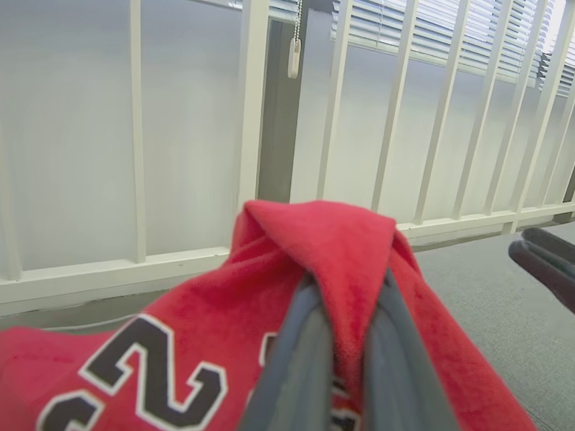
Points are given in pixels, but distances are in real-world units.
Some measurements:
What's the distance between the spot at 494,85 and the spot at 0,65?
1396 mm.
Tell me how far into the scene the spot at 57,40 sits, measured from the camera.
753 mm.
How much more distant from the viewpoint is the spot at 494,85 than the spot at 553,397?
852 mm.
Which of the spot at 3,88 or the spot at 184,85 is the shorter distance from the camera?
The spot at 3,88.
what depth is the spot at 0,65 at
724 mm.
